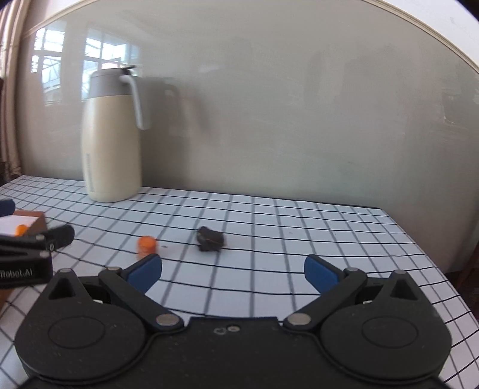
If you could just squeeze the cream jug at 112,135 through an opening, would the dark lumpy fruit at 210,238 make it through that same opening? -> yes
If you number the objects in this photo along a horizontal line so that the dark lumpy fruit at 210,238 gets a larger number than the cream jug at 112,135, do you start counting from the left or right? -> left
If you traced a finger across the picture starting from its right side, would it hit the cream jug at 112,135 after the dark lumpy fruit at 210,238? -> yes
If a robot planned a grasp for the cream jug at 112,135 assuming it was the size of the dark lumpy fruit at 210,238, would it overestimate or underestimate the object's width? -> underestimate
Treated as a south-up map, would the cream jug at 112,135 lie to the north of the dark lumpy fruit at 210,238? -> no
